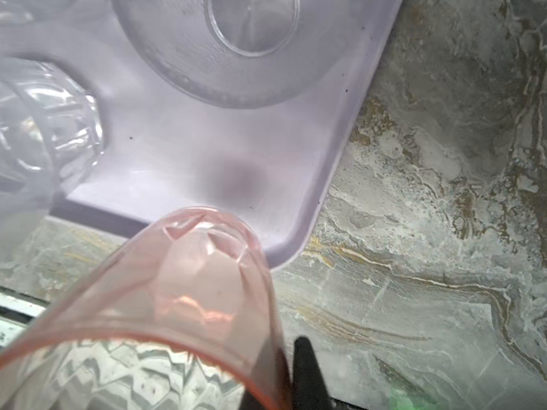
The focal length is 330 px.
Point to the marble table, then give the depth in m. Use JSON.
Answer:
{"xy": [543, 139], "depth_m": 0.188}

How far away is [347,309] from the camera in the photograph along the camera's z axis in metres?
0.23

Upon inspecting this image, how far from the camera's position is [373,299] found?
22.9cm

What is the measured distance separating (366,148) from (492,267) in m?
0.12

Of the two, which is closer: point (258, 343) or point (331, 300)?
point (258, 343)

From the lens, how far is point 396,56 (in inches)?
6.68

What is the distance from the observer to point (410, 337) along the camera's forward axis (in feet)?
0.79

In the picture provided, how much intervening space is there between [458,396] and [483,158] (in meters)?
0.18

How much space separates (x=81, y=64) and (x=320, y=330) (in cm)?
21.1

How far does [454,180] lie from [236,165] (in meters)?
0.13

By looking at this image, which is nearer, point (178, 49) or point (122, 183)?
point (178, 49)

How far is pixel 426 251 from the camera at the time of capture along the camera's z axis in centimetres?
21.5

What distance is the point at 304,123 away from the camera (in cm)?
18.0

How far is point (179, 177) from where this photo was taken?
7.55 inches

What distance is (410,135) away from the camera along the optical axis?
0.611 ft

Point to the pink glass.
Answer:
(187, 291)

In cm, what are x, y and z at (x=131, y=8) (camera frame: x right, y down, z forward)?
(-7.1, -9.2, 15.9)

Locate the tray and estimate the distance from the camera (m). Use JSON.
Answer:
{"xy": [187, 169], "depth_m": 0.190}

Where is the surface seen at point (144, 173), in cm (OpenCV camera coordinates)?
(-7.3, -1.8, 19.1)

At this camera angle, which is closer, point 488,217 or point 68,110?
point 68,110
